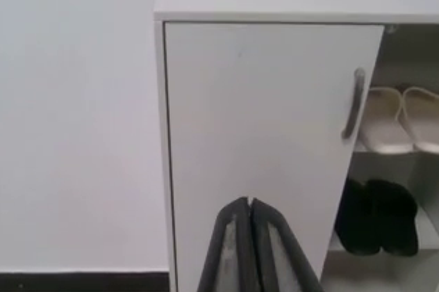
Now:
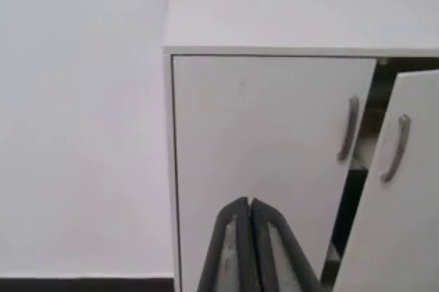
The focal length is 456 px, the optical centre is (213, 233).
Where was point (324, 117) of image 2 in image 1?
[327, 91]
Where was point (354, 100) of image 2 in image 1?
[360, 73]
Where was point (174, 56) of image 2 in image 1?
[166, 23]
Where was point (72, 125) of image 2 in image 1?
[62, 111]
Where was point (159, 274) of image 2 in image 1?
[153, 268]
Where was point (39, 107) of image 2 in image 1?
[27, 91]
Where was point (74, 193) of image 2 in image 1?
[65, 184]
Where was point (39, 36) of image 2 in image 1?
[25, 15]
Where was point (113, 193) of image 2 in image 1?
[105, 183]
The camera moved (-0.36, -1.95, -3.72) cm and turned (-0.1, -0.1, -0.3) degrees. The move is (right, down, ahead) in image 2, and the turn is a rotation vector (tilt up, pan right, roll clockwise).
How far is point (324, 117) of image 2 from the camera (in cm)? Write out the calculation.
In image 1: (327, 91)
Lens distortion: small
Corrected for the turn = (327, 91) rotated by (0.1, 0.1, 0.3) degrees = (329, 91)
Parallax in y = 91 - 117 = -26 px
Pixels from centre = 91 - 233 = -142 px
Depth = (focal length × move down - pixels from centre × move ahead) / parallax = (456 × (-1.95) - (-142) × (-3.72)) / (-26) = (-889.2 - 528.24) / (-26) = -1417.44 / (-26) = 54.5 cm
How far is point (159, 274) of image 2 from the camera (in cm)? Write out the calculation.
In image 1: (153, 268)
Lens distortion: small
Corrected for the turn = (153, 268) rotated by (0.1, 0.1, 0.3) degrees = (154, 267)
Parallax in y = 267 - 274 = -7 px, too small to triangulate
Estimated depth ≈ 109.3 cm
